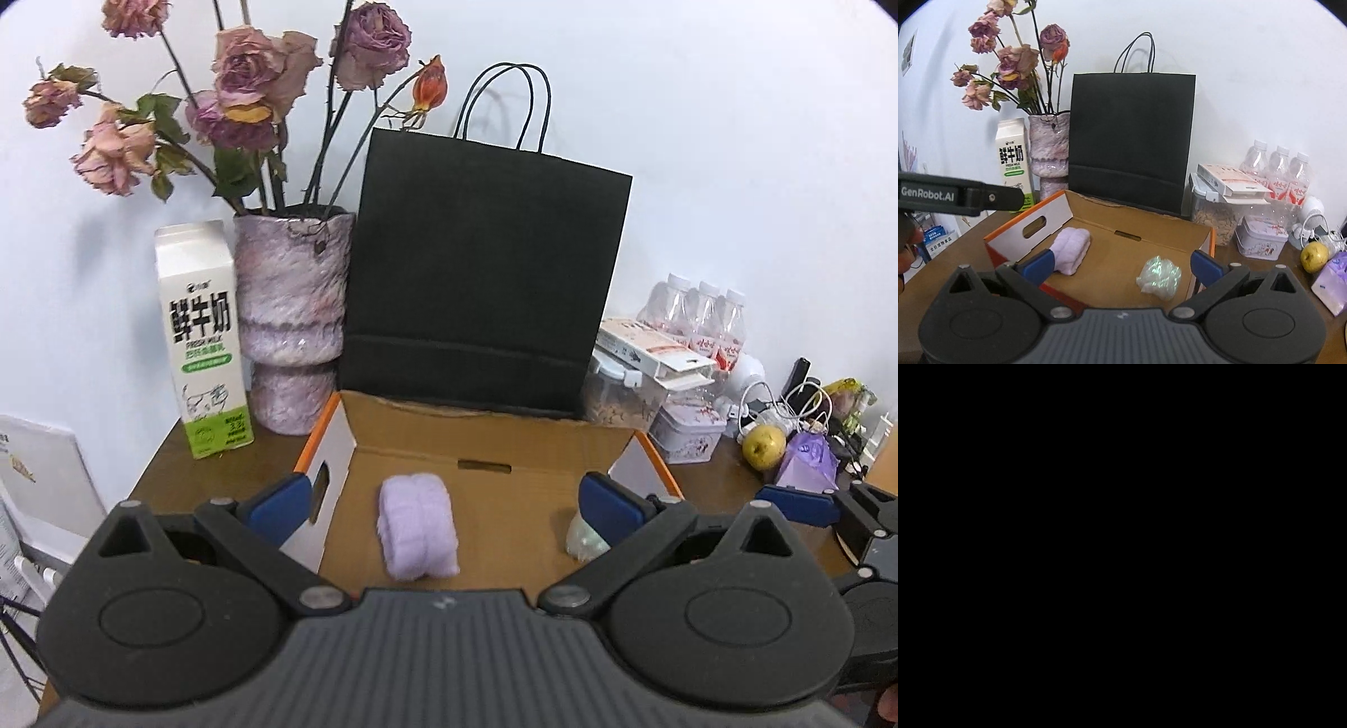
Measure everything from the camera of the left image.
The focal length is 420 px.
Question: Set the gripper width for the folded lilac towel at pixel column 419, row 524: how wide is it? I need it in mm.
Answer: I'd estimate 62 millimetres.

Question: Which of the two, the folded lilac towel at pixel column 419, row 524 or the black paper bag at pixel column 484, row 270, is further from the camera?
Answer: The black paper bag sits farther back.

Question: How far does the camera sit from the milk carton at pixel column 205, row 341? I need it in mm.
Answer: About 341 millimetres.

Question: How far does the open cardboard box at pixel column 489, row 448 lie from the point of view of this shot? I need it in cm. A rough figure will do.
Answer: I'd estimate 44 centimetres.

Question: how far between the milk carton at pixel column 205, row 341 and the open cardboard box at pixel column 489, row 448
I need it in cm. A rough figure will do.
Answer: About 30 centimetres, straight-line.

